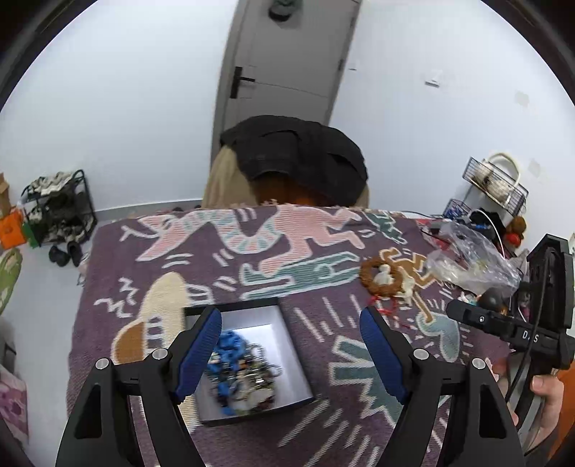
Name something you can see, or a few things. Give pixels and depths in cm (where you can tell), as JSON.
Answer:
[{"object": "black garment", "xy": [295, 158], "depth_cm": 60.2}, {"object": "clear plastic bag", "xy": [467, 259]}, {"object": "open dark box", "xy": [288, 338], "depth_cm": 20.8}, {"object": "brown beaded bracelet", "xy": [381, 277]}, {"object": "red string", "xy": [375, 299]}, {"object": "wire rack", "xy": [496, 183]}]

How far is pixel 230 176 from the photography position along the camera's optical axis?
54.7cm

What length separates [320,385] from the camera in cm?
21.9

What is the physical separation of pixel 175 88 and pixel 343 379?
161.4 centimetres

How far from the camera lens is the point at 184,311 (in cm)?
19.8

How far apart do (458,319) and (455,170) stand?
934mm

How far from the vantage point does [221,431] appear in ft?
0.513

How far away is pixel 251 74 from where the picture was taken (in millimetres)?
1109

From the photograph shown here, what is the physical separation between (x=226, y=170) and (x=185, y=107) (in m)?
1.045

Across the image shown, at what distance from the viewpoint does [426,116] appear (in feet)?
2.623

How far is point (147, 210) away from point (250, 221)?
1523mm

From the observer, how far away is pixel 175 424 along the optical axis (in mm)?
42

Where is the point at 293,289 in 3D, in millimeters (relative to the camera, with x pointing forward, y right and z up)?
(322, 6, -58)

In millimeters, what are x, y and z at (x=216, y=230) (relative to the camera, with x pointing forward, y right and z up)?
(378, -130, 34)

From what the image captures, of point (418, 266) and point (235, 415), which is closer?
point (235, 415)

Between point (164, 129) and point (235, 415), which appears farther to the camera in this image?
point (164, 129)

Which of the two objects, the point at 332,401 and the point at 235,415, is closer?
the point at 235,415

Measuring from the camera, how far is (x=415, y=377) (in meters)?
0.062
